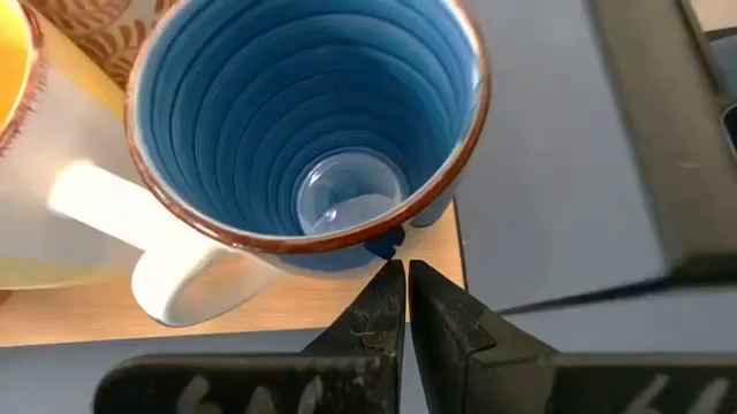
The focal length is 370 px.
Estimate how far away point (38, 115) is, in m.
0.09
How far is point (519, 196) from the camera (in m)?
0.22
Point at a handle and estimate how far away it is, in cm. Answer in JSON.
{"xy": [198, 277], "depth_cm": 10.3}
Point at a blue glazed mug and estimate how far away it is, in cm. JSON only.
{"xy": [308, 108], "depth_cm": 13.5}
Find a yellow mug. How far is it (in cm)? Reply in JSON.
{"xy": [62, 99], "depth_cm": 9.9}
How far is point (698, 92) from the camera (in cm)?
23.9
